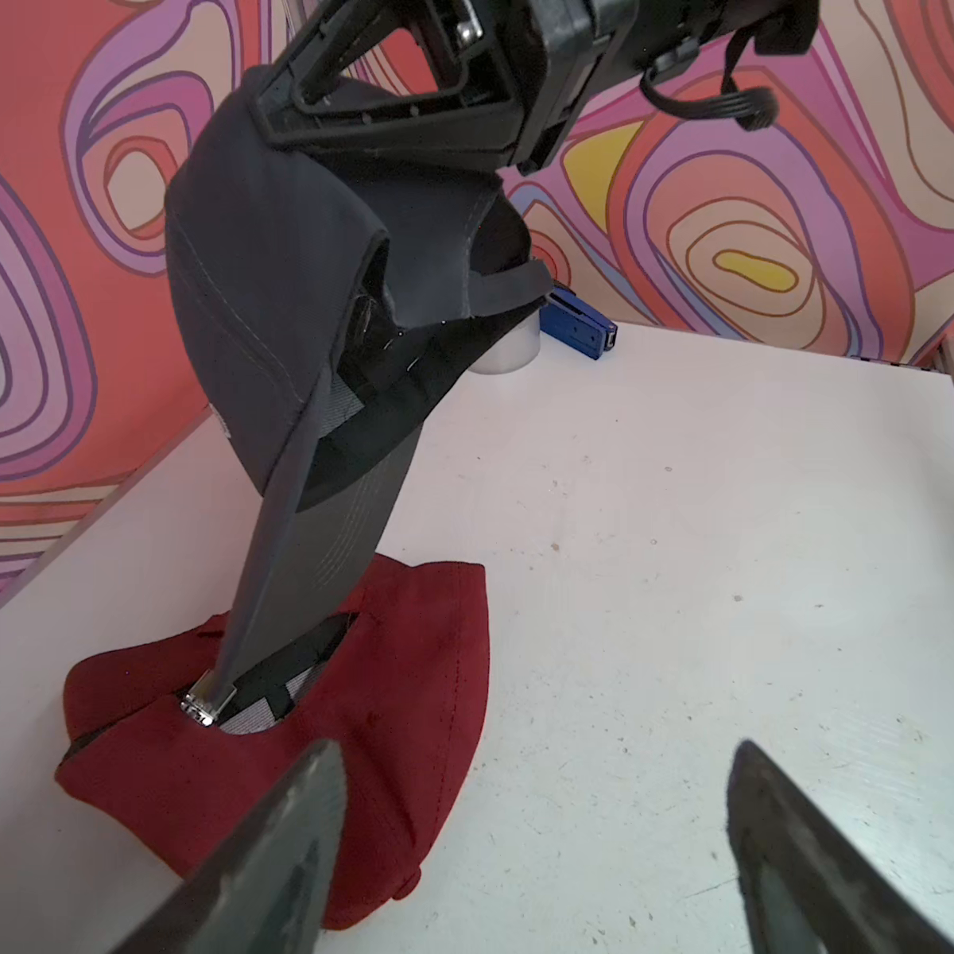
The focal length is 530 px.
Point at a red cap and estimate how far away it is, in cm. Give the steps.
Location: (395, 700)
Edges: (65, 712), (473, 753)
Apparent span = √((473 - 65)² + (753 - 712)²) = 410 px
Physical span ≈ 21.3 cm
Depth = focal length · physical span / apparent span = 530 · 21.3 / 410 = 27.5 cm
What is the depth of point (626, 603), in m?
0.38
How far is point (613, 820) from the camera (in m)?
0.29
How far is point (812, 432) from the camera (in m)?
0.49
